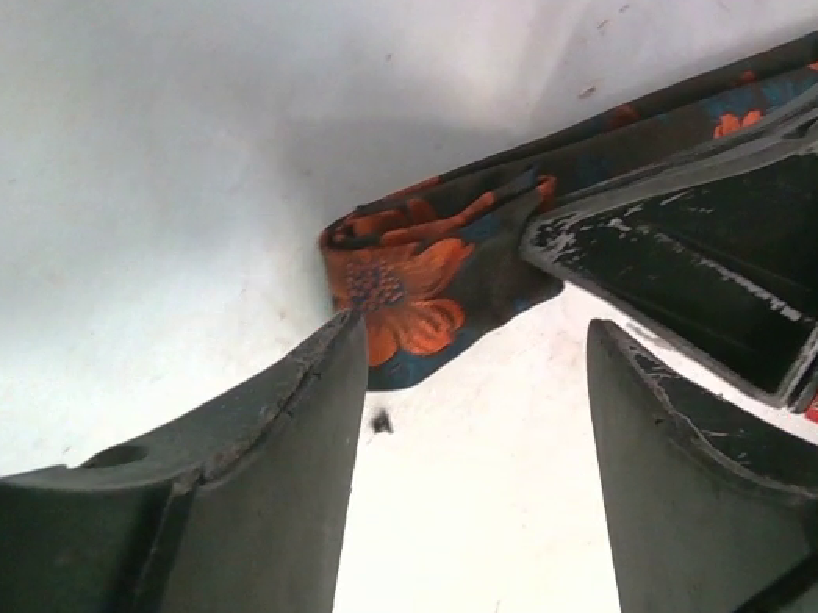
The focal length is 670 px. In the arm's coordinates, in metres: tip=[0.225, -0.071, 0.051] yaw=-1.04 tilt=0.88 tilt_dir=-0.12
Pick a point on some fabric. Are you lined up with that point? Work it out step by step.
Fabric: at (430, 271)
Spot straight below the gripper: (422, 309)
Offset right in the image ≈ 0.002 m
Offset up in the image ≈ 0.010 m
Image right, in the arm's axes = (cos(yaw), sin(yaw)) = (cos(-1.04), sin(-1.04)) = (0.506, -0.862)
Image up, in the arm's axes = (-sin(yaw), cos(yaw)) = (0.862, 0.506)
Move = offset right × image right + offset up × image up = 0.002 × (0.506, -0.862) + 0.010 × (0.862, 0.506) = (0.010, 0.003) m
Target = tip + move = (0.225, -0.071) + (0.010, 0.003) = (0.235, -0.068) m
Length of the move = √(0.010² + 0.003²) = 0.010 m
Lined up (within 0.02 m)? 0.010 < 0.02, so yes
